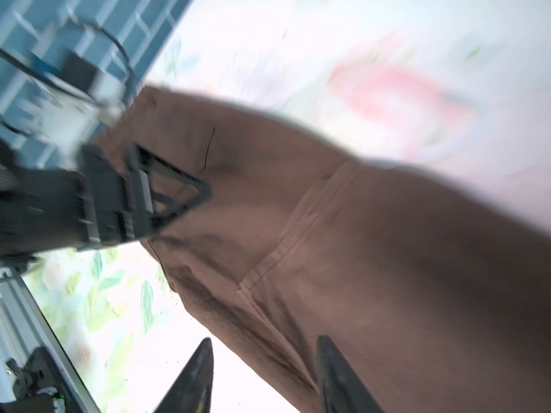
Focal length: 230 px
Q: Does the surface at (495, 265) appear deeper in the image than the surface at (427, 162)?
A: no
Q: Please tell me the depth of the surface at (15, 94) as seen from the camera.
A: 35.7 cm
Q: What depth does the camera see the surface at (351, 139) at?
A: 30.5 cm
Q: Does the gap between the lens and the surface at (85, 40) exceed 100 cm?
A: no
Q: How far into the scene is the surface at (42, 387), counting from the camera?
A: 30.9 cm
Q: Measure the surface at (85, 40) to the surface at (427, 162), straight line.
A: 56.5 cm
